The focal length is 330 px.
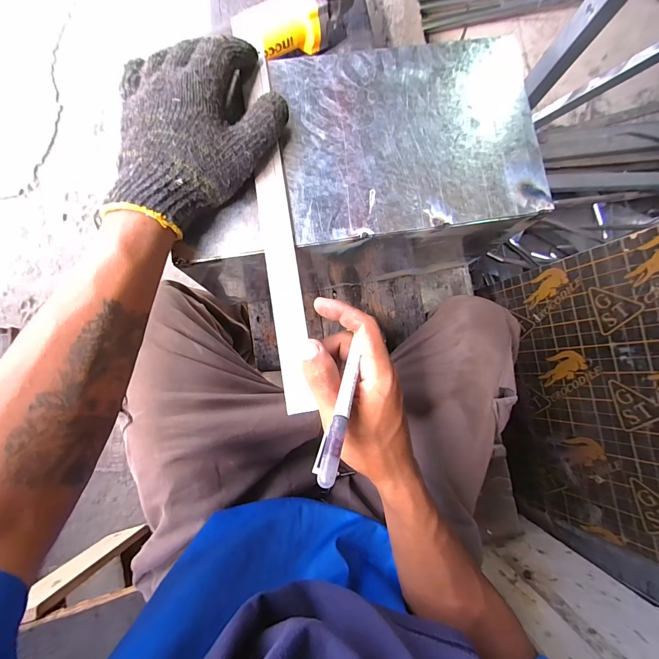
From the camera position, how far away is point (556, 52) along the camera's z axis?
0.729 m

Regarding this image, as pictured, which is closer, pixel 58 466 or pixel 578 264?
pixel 58 466

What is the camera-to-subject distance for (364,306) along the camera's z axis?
1.537ft

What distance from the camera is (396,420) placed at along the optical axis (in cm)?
24.8

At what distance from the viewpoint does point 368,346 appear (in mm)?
255

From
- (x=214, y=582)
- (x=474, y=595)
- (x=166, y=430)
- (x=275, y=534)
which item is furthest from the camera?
(x=166, y=430)

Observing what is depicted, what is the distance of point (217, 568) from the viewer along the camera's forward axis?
257 mm

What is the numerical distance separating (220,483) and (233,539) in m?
0.098

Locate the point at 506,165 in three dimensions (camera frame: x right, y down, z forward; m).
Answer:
(0.164, -0.152, 0.301)

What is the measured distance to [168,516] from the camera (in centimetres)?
35.8

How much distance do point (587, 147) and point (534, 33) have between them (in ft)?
2.276

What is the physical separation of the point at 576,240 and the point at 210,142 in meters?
1.360

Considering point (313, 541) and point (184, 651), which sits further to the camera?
point (313, 541)

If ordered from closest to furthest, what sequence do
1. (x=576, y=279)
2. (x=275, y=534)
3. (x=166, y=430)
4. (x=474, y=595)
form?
(x=474, y=595), (x=275, y=534), (x=166, y=430), (x=576, y=279)

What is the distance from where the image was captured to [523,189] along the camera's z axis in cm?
29.9

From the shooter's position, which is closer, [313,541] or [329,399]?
[329,399]

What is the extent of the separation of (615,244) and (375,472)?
609 millimetres

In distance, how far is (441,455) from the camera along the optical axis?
0.384m

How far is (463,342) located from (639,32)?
1817mm

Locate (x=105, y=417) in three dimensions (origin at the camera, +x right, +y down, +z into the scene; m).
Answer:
(-0.155, 0.061, 0.225)

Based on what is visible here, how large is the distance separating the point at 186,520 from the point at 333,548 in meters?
0.169

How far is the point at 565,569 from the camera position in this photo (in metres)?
0.616

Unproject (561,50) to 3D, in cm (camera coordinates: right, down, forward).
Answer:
(51.1, -61.4, 71.7)
